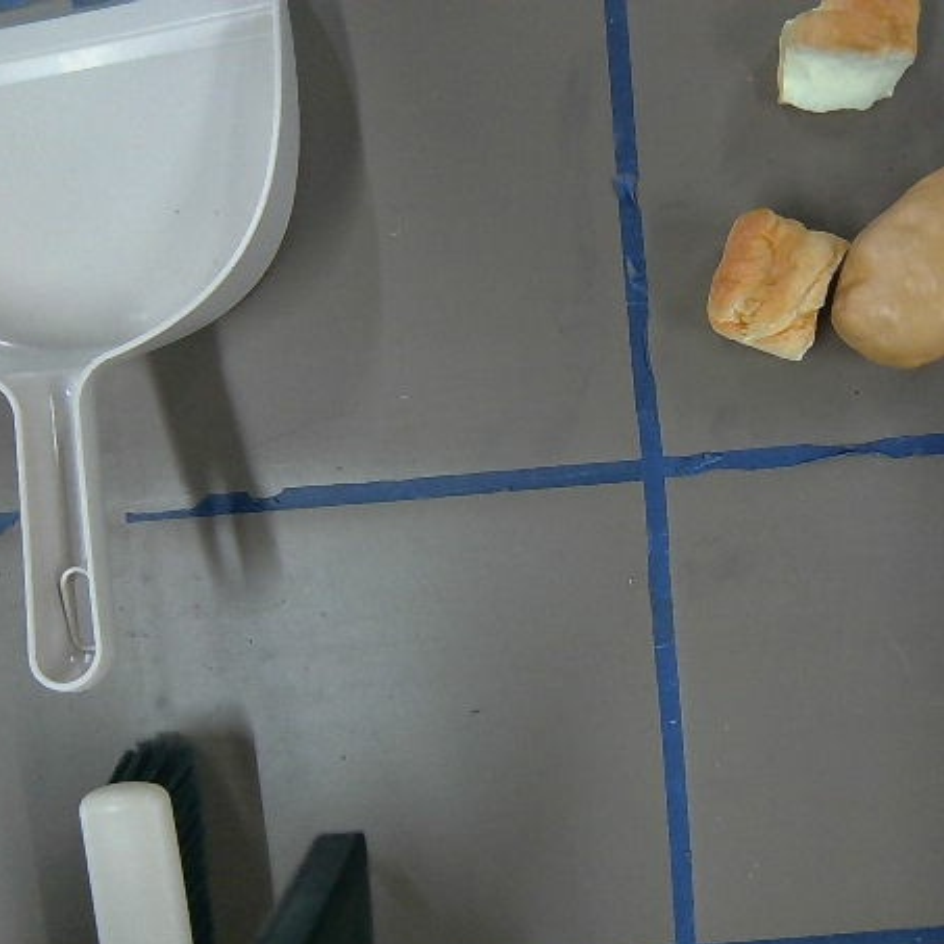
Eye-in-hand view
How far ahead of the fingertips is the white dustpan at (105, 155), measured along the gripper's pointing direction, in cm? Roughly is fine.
30 cm

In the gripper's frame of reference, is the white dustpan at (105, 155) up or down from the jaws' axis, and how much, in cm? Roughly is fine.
up: 18 cm

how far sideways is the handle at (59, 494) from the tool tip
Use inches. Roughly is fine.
left: 9 in

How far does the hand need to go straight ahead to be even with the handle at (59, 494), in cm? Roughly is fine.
23 cm

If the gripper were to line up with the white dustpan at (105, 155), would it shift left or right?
left

